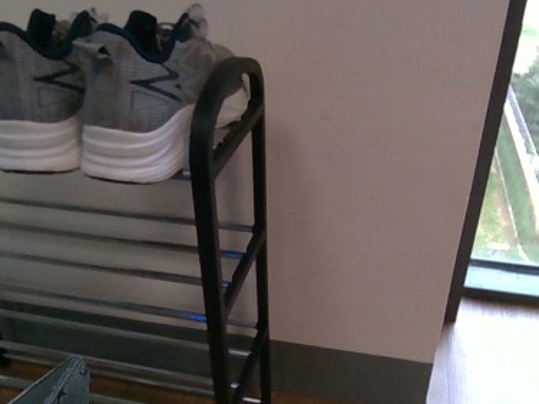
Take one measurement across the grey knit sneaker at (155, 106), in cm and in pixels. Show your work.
Real span: about 13.1 cm
Edges: (152, 16), (158, 179)
Span in pixels = sqrt((158 - 152)^2 + (179 - 16)^2) = 163 px
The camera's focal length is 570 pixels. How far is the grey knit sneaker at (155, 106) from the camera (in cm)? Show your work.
Distance from the camera = focal length * real span / span in pixels = 570 * 13.1 / 163 = 45.8 cm
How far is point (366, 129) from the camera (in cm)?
62.9
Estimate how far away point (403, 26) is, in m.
0.557
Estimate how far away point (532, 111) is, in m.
1.034
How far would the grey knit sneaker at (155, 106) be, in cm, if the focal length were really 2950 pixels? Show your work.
Distance from the camera = focal length * real span / span in pixels = 2950 * 13.1 / 163 = 237.1 cm
